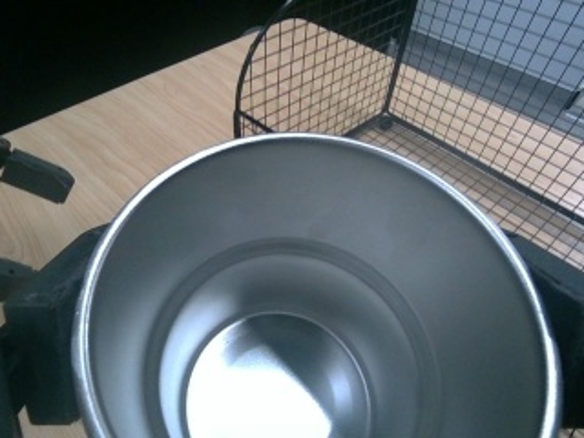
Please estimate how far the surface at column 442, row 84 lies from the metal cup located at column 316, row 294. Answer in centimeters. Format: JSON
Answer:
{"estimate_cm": 48.8}
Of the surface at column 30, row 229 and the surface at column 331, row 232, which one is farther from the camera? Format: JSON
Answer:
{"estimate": "surface at column 30, row 229"}
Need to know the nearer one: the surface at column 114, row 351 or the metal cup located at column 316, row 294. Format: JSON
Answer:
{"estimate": "surface at column 114, row 351"}
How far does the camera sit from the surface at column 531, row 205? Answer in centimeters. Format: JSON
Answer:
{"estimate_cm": 37.3}
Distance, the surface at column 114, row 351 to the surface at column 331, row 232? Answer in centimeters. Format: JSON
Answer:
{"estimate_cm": 5.2}
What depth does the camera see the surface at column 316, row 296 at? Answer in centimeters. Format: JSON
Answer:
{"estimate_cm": 10.1}
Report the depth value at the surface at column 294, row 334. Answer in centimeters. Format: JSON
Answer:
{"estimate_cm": 10.3}
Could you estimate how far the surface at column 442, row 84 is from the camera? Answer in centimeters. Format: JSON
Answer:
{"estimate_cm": 51.3}
